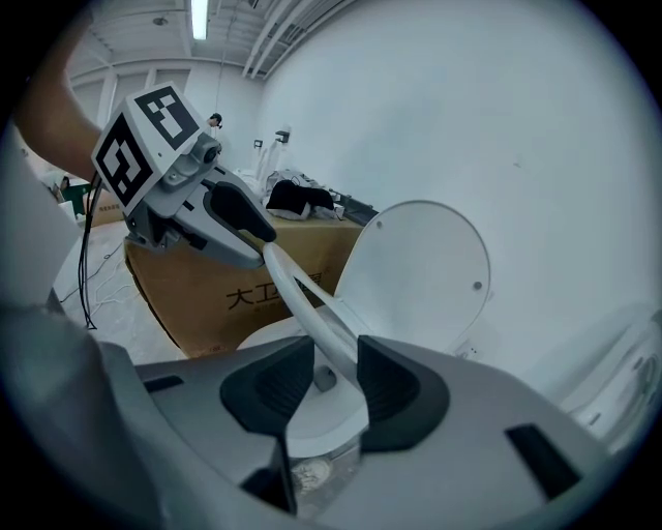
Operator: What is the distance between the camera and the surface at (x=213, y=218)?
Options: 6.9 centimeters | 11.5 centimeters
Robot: 11.5 centimeters
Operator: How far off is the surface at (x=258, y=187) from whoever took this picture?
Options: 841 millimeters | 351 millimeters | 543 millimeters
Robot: 543 millimeters
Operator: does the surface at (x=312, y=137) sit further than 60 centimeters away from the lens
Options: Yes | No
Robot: Yes
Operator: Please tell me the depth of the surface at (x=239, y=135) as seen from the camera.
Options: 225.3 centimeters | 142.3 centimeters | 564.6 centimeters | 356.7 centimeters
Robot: 225.3 centimeters
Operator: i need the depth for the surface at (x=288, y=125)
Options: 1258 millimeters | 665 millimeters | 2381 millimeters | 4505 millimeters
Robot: 1258 millimeters
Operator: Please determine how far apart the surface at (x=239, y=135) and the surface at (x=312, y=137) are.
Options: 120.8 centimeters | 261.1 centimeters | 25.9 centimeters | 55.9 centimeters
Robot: 261.1 centimeters
